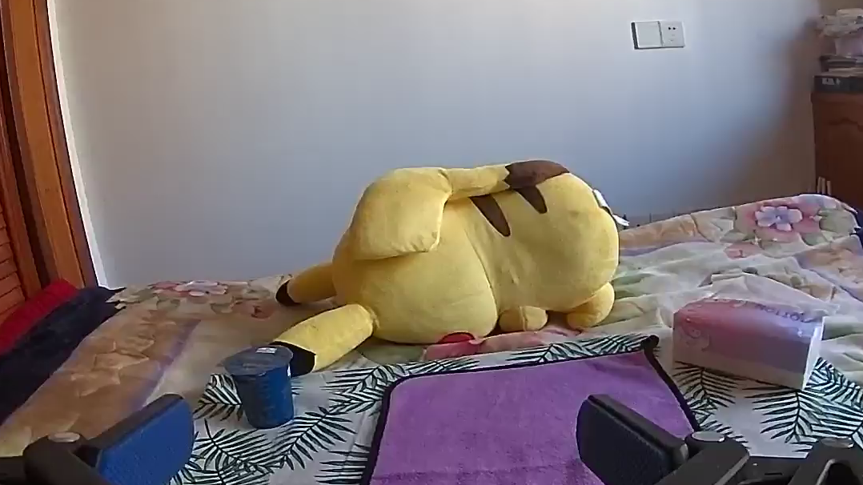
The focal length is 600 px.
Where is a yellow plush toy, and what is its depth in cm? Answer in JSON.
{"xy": [463, 258], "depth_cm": 75.9}
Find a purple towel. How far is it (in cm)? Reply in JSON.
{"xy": [511, 442], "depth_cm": 49.3}
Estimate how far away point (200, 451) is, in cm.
53.8
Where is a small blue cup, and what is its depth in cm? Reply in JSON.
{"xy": [262, 386], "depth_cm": 56.1}
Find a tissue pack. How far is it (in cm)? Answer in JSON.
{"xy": [747, 338], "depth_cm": 51.1}
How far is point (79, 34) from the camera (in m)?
1.716
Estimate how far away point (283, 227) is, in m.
1.873
